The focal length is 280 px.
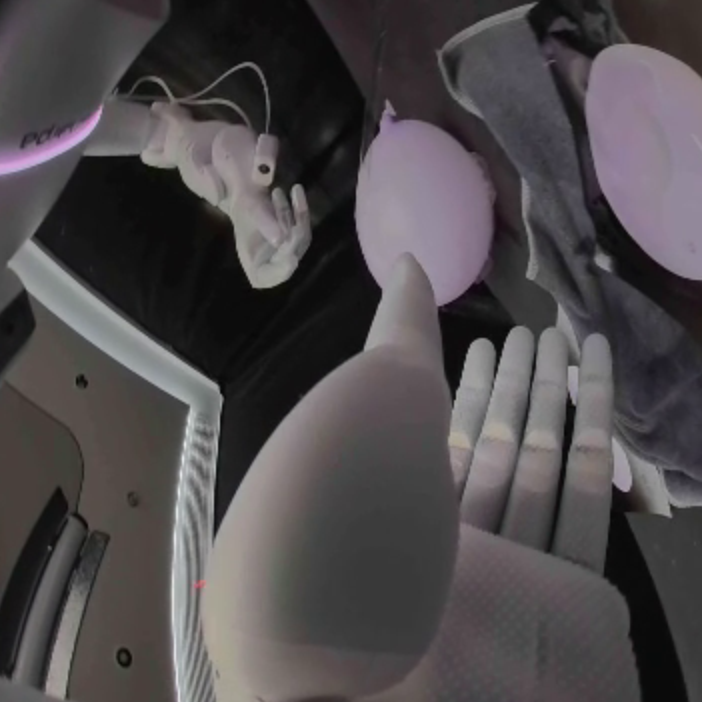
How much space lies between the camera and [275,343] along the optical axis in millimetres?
1555

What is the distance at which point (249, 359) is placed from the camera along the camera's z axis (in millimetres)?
1687

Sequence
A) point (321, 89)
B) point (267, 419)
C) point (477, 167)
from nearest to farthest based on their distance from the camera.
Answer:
point (477, 167) → point (321, 89) → point (267, 419)

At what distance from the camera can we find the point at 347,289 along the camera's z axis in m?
1.29

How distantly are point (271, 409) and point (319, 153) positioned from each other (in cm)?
101.5

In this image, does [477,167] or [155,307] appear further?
[155,307]

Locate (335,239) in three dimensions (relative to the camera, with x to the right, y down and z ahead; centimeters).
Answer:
(-9.4, -48.6, 144.0)

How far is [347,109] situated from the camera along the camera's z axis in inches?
42.25

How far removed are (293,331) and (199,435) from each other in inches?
30.77

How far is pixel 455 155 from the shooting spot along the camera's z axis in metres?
0.24

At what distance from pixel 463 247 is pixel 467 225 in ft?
0.06

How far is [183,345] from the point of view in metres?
1.60

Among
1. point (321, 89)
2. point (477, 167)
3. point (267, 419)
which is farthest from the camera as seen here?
point (267, 419)

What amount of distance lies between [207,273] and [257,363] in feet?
1.67

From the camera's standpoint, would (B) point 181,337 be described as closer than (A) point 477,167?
No

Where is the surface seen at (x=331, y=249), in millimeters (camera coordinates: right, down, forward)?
(-116, -447, 1461)

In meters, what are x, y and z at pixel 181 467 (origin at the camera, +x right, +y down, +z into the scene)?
(-0.977, 0.490, 1.331)

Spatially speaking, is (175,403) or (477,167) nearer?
(477,167)

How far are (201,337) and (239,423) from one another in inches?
19.93

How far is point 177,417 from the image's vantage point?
4.730 ft

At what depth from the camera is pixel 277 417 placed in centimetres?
127.9

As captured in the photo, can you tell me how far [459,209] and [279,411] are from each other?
1189 millimetres

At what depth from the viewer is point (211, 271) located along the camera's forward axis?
1378 mm
